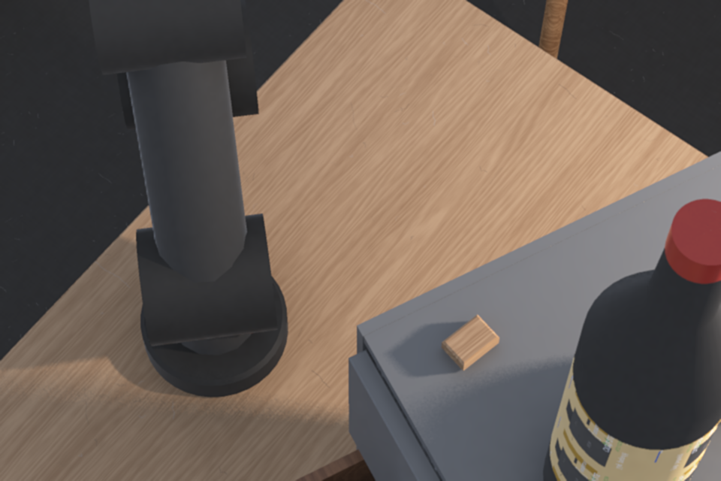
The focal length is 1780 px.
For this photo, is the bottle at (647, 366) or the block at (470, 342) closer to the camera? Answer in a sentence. Of the bottle at (647, 366) and the block at (470, 342), the one in front from the camera's view is the bottle.
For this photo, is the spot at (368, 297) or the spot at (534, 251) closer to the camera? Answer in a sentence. Of the spot at (368, 297) and the spot at (534, 251), the one in front from the camera's view is the spot at (534, 251).
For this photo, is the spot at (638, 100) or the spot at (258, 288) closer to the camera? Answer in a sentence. Of the spot at (638, 100) and the spot at (258, 288), the one in front from the camera's view is the spot at (258, 288).
